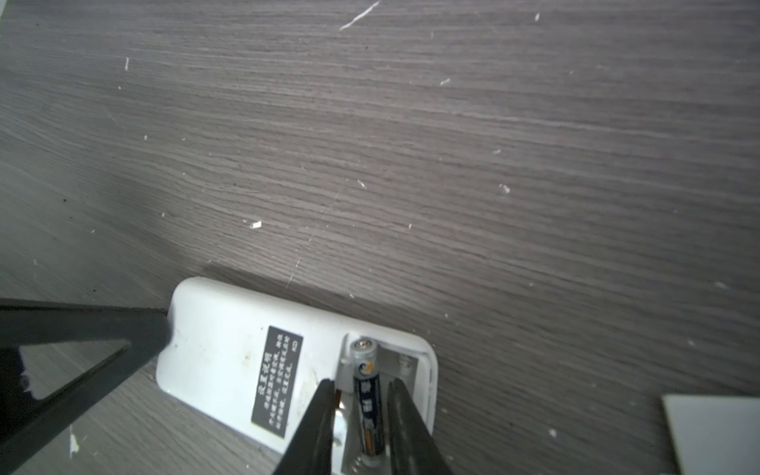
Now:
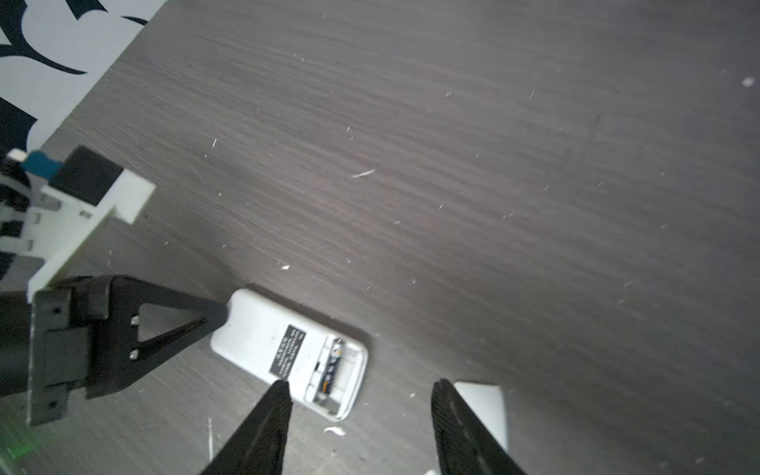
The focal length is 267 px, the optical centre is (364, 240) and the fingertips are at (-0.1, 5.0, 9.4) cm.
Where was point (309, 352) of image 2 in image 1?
[316, 374]
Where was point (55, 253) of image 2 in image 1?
out of view
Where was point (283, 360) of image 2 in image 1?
[272, 397]
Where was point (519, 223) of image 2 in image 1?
out of view
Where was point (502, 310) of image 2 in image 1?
out of view
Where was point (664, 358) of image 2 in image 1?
out of view
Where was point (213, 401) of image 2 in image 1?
[189, 467]
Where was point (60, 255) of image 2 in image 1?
out of view
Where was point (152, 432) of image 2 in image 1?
out of view
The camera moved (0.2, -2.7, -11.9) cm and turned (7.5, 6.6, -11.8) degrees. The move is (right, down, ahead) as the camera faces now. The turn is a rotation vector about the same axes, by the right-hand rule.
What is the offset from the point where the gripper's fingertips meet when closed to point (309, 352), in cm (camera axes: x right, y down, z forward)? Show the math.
Match in image 1: (316, 374)
Lens distortion: small
Without the rotation = (316, 374) rotated by (-7.5, -6.6, 11.8) degrees = (245, 409)
Shift in x = 245 - 309 = -64 px
Pixels from centre = 245 - 364 = -119 px
Depth = (focal length * move right - pixels from centre * move ahead) / shift = (267 * 0.2 - (-119) * (-11.9)) / (-64) = (53.4 - 1416.1) / (-64) = -1362.7 / (-64) = 21.3 cm
Right of the camera ≈ -4.3 cm
Down from the camera ≈ 8.4 cm
From the fingertips = (right, down, depth) - fingertips = (-4.3, 8.4, 21.3) - (-0.1, 5.0, 9.4) = (-4.2, 3.4, 11.9) cm
Is that point where the fingertips would close? no
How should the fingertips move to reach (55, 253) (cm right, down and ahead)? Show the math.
Match in image 1: out of view, so can't triangulate
Depth ≈ 15.9 cm
Right of the camera = (x - centre x) * depth / focal length = (55 - 364) * 15.9 / 267 = -18.4 cm
Down from the camera = (y - centre y) * depth / focal length = (253 - 240) * 15.9 / 267 = 0.8 cm
From the fingertips = (right, down, depth) - fingertips = (-18.4, 0.8, 15.9) - (-0.1, 5.0, 9.4) = (-18.3, -4.2, 6.5) cm
Is that point where the fingertips would close? no
